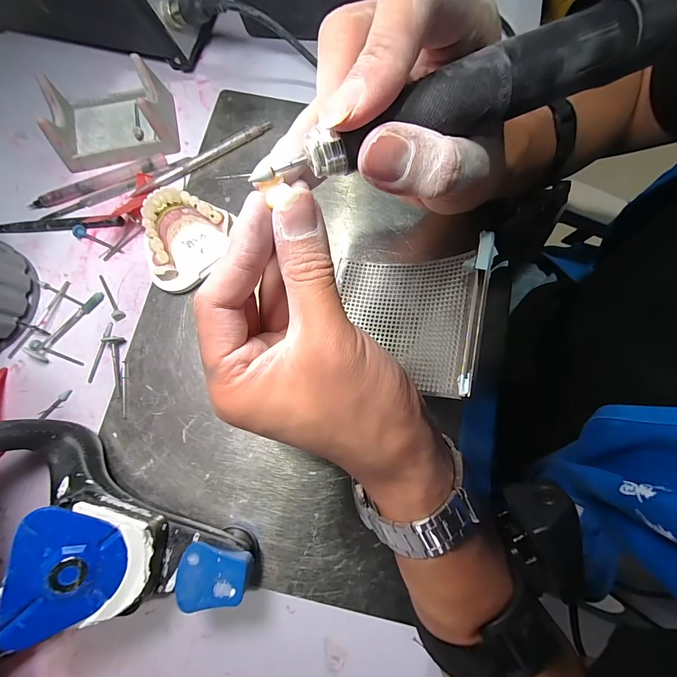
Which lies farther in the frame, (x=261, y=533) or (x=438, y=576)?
(x=261, y=533)

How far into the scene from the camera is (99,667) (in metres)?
0.210

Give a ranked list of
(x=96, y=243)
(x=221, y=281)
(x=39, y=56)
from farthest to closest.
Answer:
1. (x=39, y=56)
2. (x=96, y=243)
3. (x=221, y=281)

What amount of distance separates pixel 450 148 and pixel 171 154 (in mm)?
283

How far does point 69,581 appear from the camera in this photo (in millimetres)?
170

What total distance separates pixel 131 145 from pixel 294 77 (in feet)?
0.539

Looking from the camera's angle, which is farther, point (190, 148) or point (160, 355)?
point (190, 148)

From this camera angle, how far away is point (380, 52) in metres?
0.099

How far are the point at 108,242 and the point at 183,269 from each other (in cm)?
8.0

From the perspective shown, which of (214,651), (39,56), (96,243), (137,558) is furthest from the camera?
(39,56)

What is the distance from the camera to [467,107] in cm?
11.3

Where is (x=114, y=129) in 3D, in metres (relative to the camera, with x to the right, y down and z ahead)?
(-0.204, -0.191, 0.291)

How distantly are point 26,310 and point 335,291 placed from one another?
28.1 centimetres

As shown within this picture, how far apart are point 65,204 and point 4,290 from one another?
0.091 meters

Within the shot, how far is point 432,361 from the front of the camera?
0.699 ft

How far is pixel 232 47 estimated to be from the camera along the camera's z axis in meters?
0.318

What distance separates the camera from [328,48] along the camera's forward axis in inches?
4.50

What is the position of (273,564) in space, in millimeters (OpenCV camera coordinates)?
(-46, 159, 224)

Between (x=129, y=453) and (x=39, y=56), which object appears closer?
(x=129, y=453)

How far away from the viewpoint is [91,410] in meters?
0.246

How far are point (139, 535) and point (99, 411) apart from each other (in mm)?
107

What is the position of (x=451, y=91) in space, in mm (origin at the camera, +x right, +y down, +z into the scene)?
(39, -85, 110)

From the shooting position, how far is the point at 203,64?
31.3 centimetres
